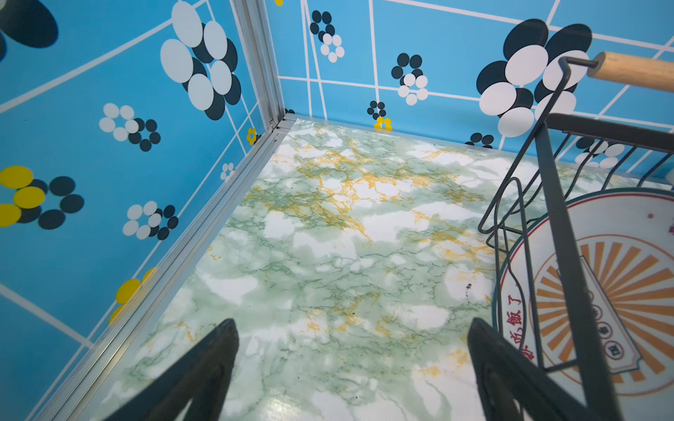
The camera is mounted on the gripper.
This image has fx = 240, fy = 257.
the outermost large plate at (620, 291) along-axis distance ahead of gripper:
73 millimetres
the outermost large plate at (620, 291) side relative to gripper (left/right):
right
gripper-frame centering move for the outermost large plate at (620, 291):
217 millimetres to the right / 59 millimetres down
